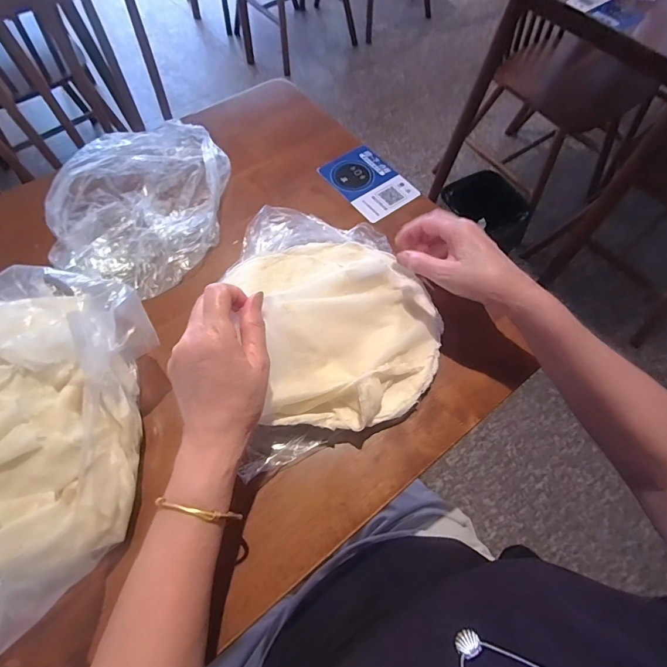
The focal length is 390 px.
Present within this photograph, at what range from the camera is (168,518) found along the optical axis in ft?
0.88

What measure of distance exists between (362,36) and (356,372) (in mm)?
2384

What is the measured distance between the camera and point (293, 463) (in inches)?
14.68

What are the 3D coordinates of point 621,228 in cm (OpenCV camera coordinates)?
(97.2, -35.5, 131.4)

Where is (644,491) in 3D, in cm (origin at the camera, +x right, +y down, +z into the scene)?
(27.8, 14.1, 34.8)

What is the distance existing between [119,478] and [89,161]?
38.8cm

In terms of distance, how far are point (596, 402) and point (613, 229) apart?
4.294 feet

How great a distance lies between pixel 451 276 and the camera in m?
0.36

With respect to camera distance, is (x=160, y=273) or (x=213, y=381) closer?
(x=213, y=381)

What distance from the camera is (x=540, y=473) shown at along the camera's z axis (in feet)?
3.51

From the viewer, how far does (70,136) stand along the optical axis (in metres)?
0.73

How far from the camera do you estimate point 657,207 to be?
1140mm

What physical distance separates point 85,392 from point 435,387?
1.073 feet

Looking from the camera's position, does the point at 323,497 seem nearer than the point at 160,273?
Yes

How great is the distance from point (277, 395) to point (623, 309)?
4.361ft

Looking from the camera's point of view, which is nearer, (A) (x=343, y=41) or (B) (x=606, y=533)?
(B) (x=606, y=533)

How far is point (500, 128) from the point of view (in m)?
1.77

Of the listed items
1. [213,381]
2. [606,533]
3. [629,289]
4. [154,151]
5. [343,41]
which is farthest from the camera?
[343,41]

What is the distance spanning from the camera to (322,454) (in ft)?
1.22

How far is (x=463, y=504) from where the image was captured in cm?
104.1

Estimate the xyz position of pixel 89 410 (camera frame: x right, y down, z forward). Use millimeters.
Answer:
(-211, 67, 336)

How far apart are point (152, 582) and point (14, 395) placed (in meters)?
0.19

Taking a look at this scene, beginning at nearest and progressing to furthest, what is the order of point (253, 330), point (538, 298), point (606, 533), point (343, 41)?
1. point (253, 330)
2. point (538, 298)
3. point (606, 533)
4. point (343, 41)
